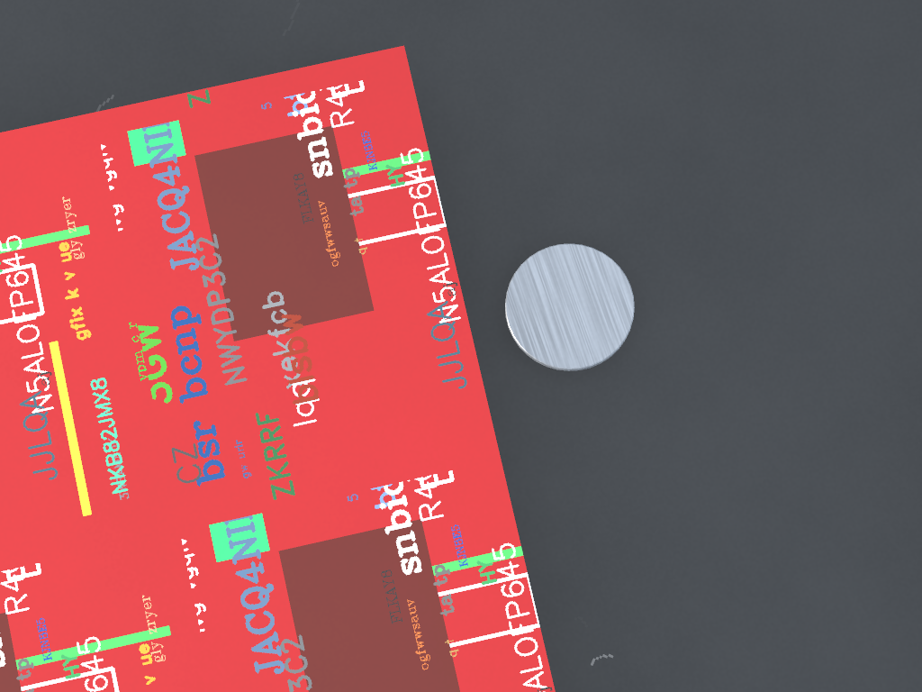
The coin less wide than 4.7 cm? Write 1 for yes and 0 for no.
1
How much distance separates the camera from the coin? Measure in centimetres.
Roughly 51.4 cm.
